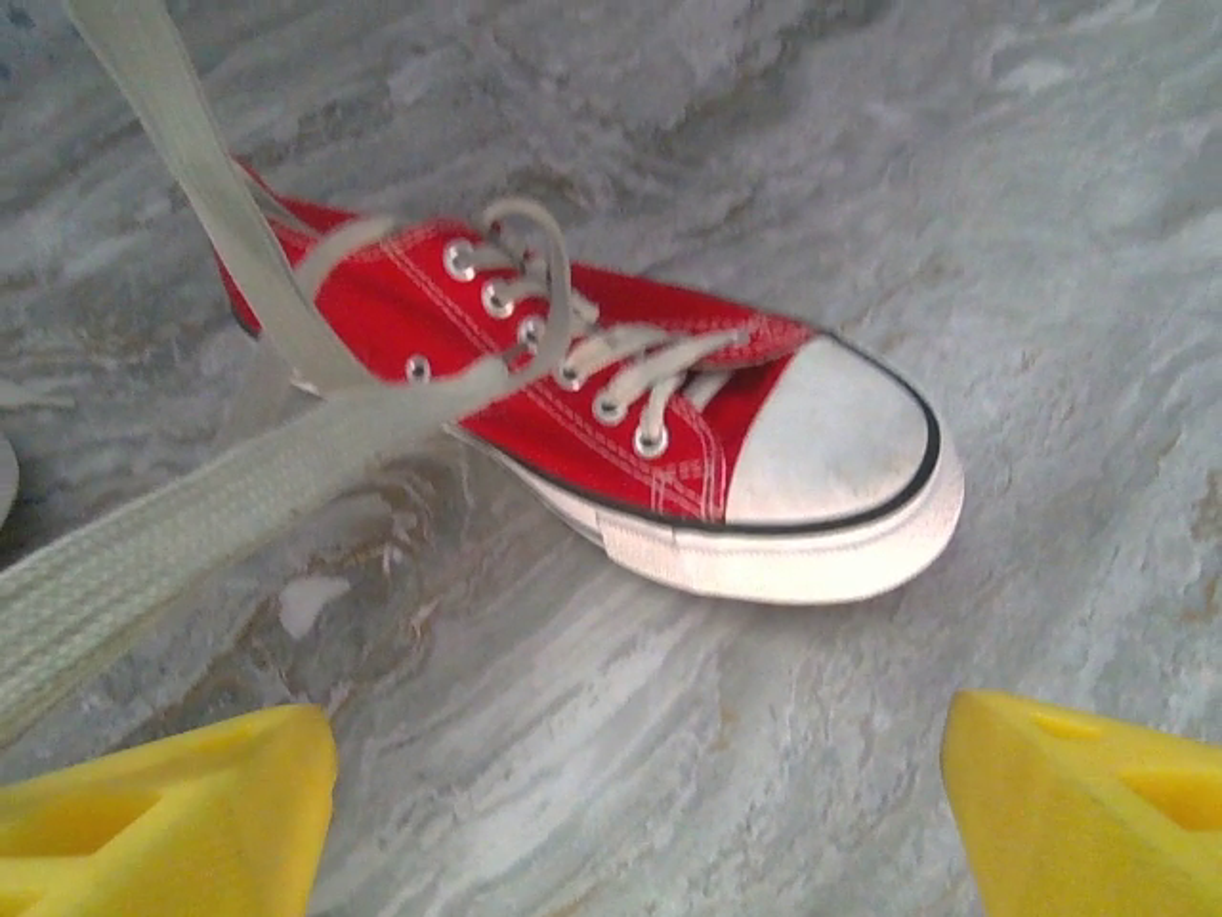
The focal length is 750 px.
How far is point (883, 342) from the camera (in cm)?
25.5
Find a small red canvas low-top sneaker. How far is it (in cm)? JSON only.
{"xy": [739, 457], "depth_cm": 18.3}
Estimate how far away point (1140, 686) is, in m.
0.185
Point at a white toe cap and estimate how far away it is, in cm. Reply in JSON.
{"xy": [837, 438], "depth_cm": 18.2}
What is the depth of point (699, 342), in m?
0.209
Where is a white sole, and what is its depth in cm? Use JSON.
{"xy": [846, 564], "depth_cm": 17.9}
